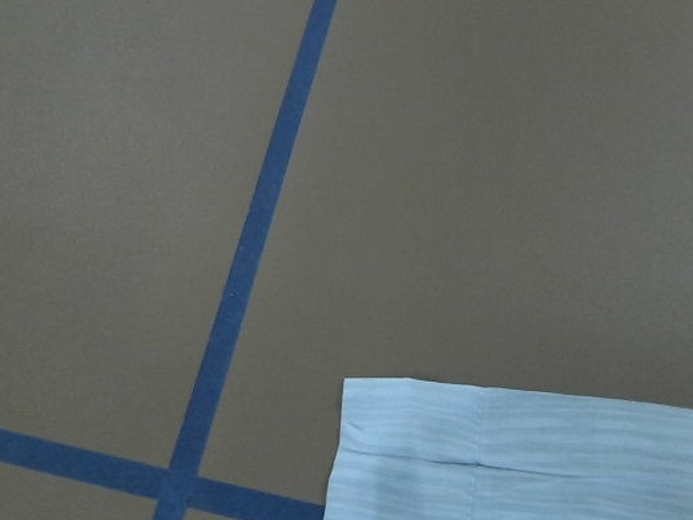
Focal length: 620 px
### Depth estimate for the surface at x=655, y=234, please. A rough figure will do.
approximately 9 inches

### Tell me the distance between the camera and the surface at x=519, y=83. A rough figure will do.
approximately 10 inches

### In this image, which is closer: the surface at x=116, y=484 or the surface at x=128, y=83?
the surface at x=116, y=484

